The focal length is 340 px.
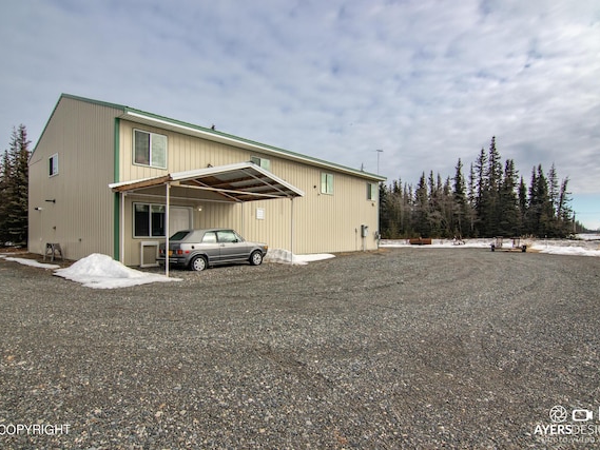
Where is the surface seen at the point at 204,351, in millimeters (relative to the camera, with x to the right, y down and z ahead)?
(-1005, 1321, 3567)

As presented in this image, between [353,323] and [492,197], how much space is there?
172 feet

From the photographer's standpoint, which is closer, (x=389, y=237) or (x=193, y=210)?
(x=193, y=210)

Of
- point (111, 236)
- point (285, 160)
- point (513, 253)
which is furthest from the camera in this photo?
point (513, 253)

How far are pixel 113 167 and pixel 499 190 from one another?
2127 inches

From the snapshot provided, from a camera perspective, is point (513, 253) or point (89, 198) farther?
point (513, 253)

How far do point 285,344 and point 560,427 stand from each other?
245cm

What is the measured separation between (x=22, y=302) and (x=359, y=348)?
18.3 ft

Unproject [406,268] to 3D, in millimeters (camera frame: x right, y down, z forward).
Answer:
(3413, 1389, 11140)

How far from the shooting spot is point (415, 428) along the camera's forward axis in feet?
7.49

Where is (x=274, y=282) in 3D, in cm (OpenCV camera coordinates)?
(-62, 141, 832)

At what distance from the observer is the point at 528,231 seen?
48.2 m

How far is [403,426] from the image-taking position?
230cm

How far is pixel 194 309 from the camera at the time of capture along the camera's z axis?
5.45 meters

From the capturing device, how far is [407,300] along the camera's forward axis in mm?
6287

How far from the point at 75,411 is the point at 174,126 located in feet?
34.2

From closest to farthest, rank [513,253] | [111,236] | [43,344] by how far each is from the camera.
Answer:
[43,344], [111,236], [513,253]

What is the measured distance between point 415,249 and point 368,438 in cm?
2356

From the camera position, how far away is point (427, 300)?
6.31 metres

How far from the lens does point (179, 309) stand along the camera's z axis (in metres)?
5.43

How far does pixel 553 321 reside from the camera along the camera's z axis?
508 centimetres

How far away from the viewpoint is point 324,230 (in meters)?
17.8

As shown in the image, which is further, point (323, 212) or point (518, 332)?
point (323, 212)
